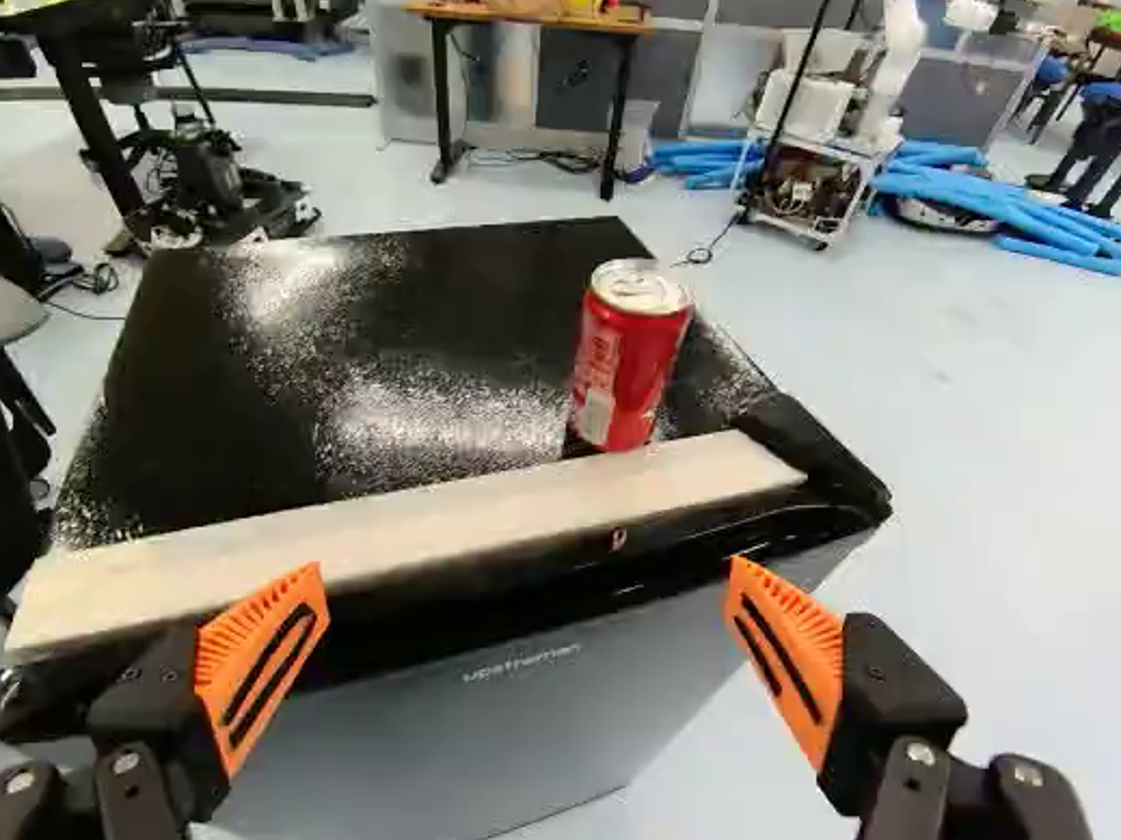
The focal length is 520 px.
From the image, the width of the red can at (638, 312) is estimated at 5.4 cm.
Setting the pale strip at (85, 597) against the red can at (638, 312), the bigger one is the pale strip.
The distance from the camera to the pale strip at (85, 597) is 24.0 cm.
